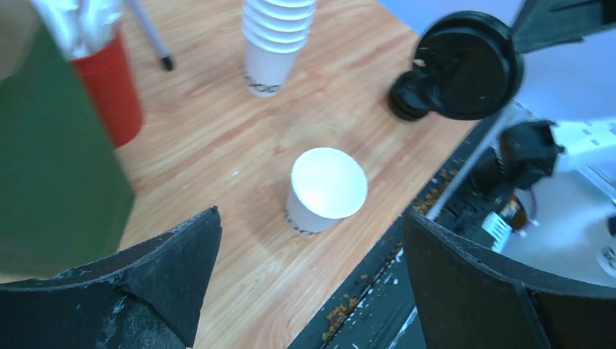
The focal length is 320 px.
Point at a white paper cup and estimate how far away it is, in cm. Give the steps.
Position in the image: (327, 194)
Endpoints: (302, 154), (338, 220)
Span in pixels = √((338 - 302)² + (220 - 154)²) = 75 px
Real span ≈ 8.5 cm
Depth = focal length × real span / span in pixels = 320 × 8.5 / 75 = 36.3 cm
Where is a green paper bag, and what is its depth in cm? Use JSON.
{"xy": [67, 196], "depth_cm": 22.9}
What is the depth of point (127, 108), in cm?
38.3
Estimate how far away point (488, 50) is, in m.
0.221
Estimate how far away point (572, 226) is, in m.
0.603
